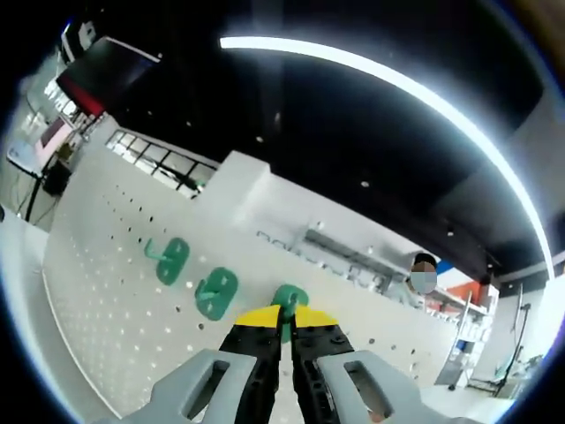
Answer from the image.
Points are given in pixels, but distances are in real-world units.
Distance from the spot at (x=337, y=89) to the spot at (x=382, y=153)? Use a full sentence. -> The spot at (x=382, y=153) and the spot at (x=337, y=89) sit about 0.84 meters from each other.
The spot at (x=242, y=338) is how far from the spot at (x=167, y=280)? Use a full sentence. -> The straight-line distance between the spot at (x=167, y=280) and the spot at (x=242, y=338) is 0.11 meters.
Order the spot at (x=262, y=224) and the spot at (x=382, y=153) by distance to the camera: which is closest? Use a full sentence. -> Out of the spot at (x=262, y=224) and the spot at (x=382, y=153), closest to the camera is the spot at (x=382, y=153).
Can you tell how far the spot at (x=337, y=89) is from the camera? Use a full sentence. -> Seen from the camera, the spot at (x=337, y=89) lies at a depth of 1.39 meters.
closer one? the spot at (x=242, y=338) / the spot at (x=191, y=153)
Use a full sentence. -> For the spot at (x=242, y=338) versus the spot at (x=191, y=153), closer to the camera is the spot at (x=242, y=338).
If you measured from the camera, how much farther would the spot at (x=167, y=280) be than the spot at (x=316, y=353)? Use a full sentence. -> The distance from the camera to the spot at (x=167, y=280) exceeds that to the spot at (x=316, y=353) by 0.08 meters.
How long would a straight line from the spot at (x=191, y=153) to the spot at (x=262, y=224) be? Use a full sentence. -> The spot at (x=191, y=153) and the spot at (x=262, y=224) sit about 2.63 meters from each other.
